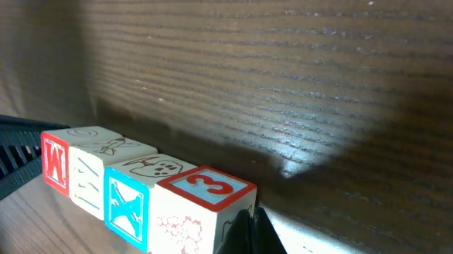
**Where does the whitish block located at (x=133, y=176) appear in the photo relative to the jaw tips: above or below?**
In the photo, the whitish block located at (x=133, y=176) is above the jaw tips.

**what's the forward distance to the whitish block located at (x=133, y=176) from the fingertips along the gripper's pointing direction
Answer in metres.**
Approx. 0.013 m.

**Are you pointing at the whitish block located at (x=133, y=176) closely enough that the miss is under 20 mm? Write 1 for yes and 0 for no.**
0

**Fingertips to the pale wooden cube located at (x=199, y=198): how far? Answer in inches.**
Around 0.9 in, I'd say.

